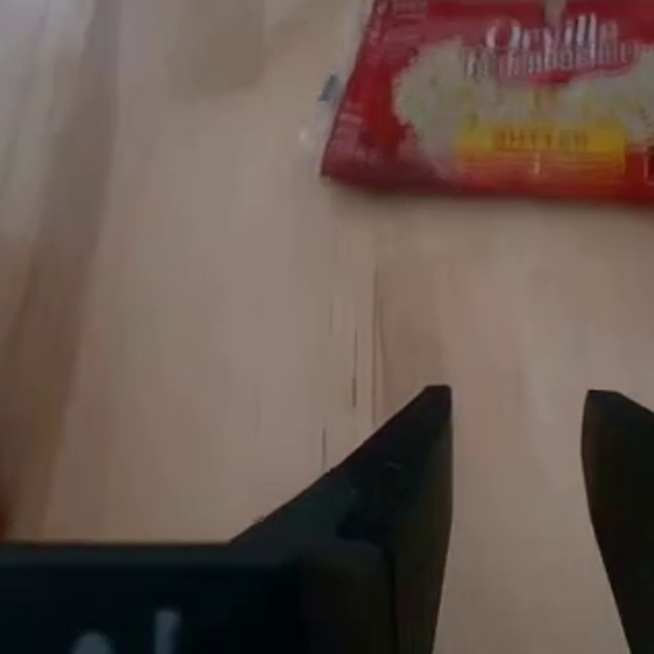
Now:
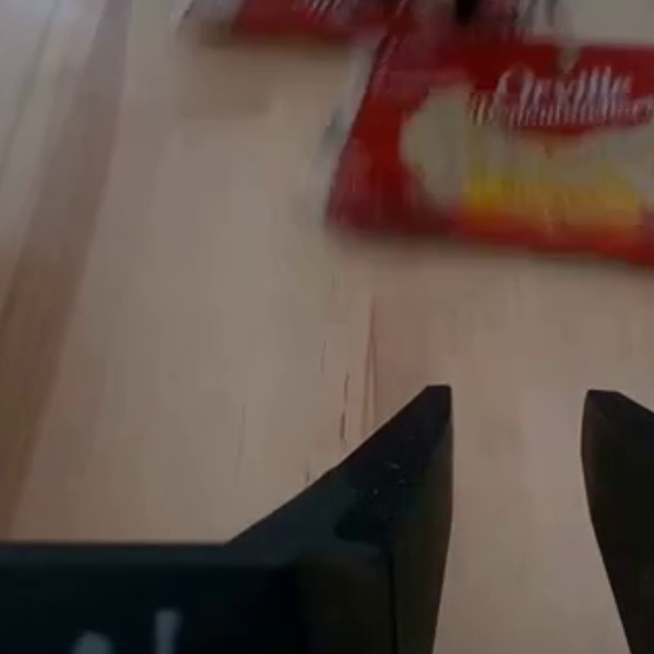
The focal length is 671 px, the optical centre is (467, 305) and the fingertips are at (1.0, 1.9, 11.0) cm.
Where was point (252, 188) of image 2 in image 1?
[253, 157]
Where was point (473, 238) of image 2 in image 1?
[467, 192]
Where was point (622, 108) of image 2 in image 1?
[608, 54]
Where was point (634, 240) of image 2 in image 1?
[624, 184]
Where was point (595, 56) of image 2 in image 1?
[580, 5]
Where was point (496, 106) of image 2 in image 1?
[485, 59]
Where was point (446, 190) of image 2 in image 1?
[439, 146]
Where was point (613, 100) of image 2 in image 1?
[600, 46]
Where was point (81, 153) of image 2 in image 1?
[85, 140]
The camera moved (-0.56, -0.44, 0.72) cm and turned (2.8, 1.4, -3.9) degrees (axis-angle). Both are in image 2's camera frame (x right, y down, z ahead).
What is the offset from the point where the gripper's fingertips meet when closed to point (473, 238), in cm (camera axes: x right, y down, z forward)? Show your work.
In image 1: (467, 192)
Lens distortion: small
Without the rotation = (467, 192) rotated by (-2.8, -1.4, 3.9) degrees = (457, 225)
Shift in x = 457 - 473 = -16 px
Pixels from centre = 457 - 467 = -10 px
Depth = (focal length * move right - pixels from centre * move ahead) / shift = (671 * (-0.56) - (-10) * 0.72) / (-16) = (-375.76 - (-7.2)) / (-16) = -368.56 / (-16) = 23.0 cm
Right of the camera = (x - centre x) * depth / focal length = (473 - 467) * 23.0 / 671 = 0.2 cm
Down from the camera = (y - centre y) * depth / focal length = (238 - 305) * 23.0 / 671 = -2.3 cm
Offset = (right, down, depth) - fingertips = (0.2, -2.3, 23.0) - (1.0, 1.9, 11.0) = (-0.8, -4.2, 12.0) cm
Would the fingertips close on that exact spot? no
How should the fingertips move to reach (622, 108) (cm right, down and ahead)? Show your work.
In image 1: (608, 54)
Lens distortion: small
Without the rotation = (608, 54) rotated by (-2.8, -1.4, 3.9) degrees = (604, 101)
Shift in x = 604 - 622 = -18 px
Pixels from centre = 604 - 467 = 137 px
Depth = (focal length * move right - pixels from centre * move ahead) / shift = (671 * (-0.56) - 137 * 0.72) / (-18) = (-375.76 - 98.64) / (-18) = -474.4 / (-18) = 26.4 cm
Right of the camera = (x - centre x) * depth / focal length = (622 - 467) * 26.4 / 671 = 6.1 cm
Down from the camera = (y - centre y) * depth / focal length = (108 - 305) * 26.4 / 671 = -7.8 cm
Offset = (right, down, depth) - fingertips = (6.1, -7.8, 26.4) - (1.0, 1.9, 11.0) = (5.1, -9.7, 15.4) cm
Would the fingertips close on that exact spot? no
